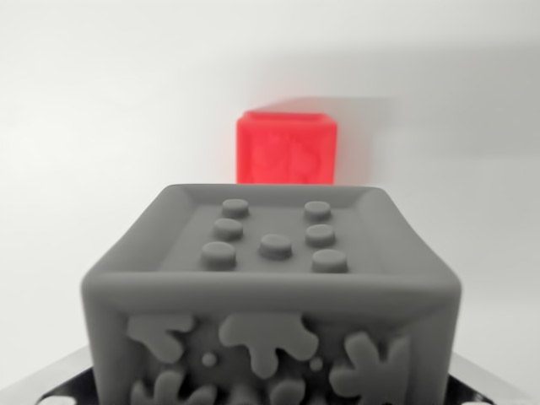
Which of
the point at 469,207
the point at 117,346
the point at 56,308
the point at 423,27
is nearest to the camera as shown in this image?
the point at 117,346

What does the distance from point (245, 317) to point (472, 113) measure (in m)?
0.255

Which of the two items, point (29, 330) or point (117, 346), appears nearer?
point (117, 346)

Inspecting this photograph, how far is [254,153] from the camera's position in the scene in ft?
0.765

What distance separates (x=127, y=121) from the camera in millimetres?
279

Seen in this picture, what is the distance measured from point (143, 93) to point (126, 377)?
230 millimetres

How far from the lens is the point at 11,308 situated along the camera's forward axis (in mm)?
319

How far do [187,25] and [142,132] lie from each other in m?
0.073

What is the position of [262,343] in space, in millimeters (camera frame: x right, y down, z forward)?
(-2, 23, 71)

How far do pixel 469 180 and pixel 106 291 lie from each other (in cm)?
27.0

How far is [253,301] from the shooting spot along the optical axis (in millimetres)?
69

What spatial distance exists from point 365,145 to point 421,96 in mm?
45

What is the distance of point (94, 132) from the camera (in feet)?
0.922

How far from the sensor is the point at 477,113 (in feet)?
0.903

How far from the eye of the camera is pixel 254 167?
235 millimetres

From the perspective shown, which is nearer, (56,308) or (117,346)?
(117,346)

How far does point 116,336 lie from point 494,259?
11.58 inches

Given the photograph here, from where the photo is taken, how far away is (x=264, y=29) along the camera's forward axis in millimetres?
263

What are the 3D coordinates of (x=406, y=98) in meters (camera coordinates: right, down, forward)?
(0.083, -0.067, 0.273)

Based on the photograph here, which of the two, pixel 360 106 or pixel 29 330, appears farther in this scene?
pixel 29 330

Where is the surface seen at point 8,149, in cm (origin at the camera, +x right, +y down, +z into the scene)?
(-17.7, -3.6, 28.5)

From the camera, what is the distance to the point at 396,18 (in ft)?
0.855

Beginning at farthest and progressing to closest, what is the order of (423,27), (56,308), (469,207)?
(56,308) → (469,207) → (423,27)
